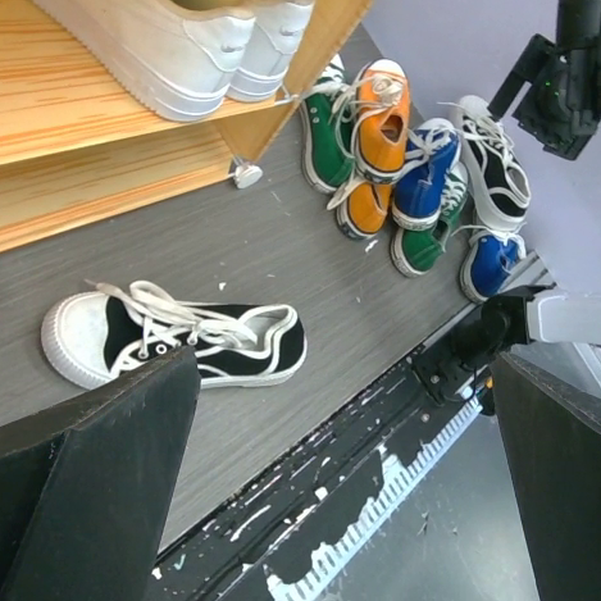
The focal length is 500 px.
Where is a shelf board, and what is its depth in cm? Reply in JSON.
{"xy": [24, 92], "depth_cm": 36.3}
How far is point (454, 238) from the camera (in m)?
0.822
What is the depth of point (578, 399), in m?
0.103
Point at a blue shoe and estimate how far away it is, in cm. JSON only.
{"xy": [432, 153], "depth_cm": 74.4}
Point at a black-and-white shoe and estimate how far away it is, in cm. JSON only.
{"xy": [99, 335], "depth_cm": 43.8}
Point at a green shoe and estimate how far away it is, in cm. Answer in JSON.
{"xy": [415, 249], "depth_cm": 70.4}
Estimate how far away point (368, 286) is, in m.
0.685
